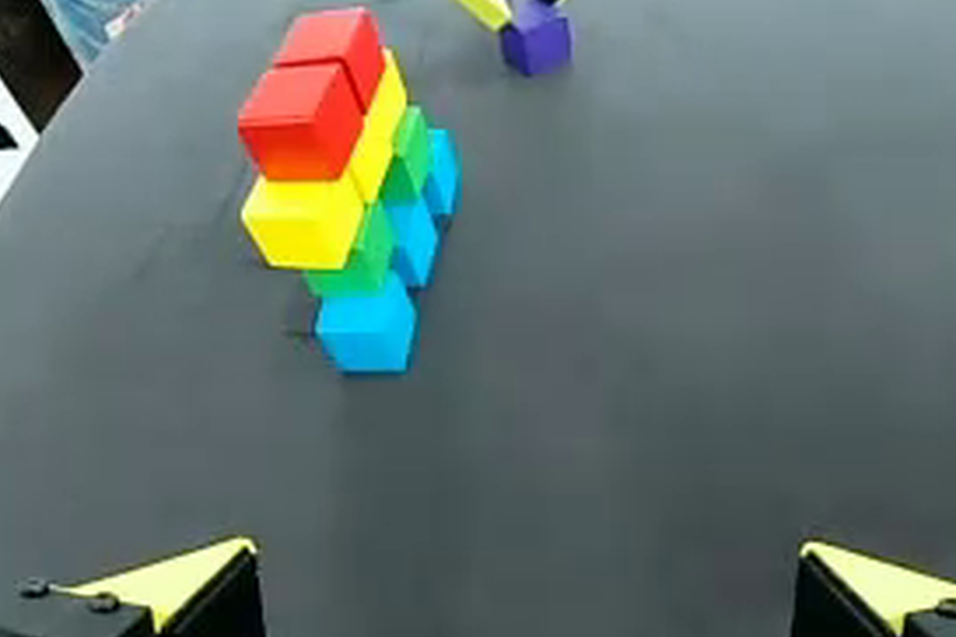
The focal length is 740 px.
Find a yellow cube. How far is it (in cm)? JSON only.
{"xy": [306, 225], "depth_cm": 24.4}
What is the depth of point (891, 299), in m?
0.29
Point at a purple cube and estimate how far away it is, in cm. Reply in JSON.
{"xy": [534, 43], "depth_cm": 39.4}
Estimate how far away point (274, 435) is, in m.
0.29
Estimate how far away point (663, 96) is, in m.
0.38
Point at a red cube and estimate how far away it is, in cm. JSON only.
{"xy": [299, 113], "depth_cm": 22.8}
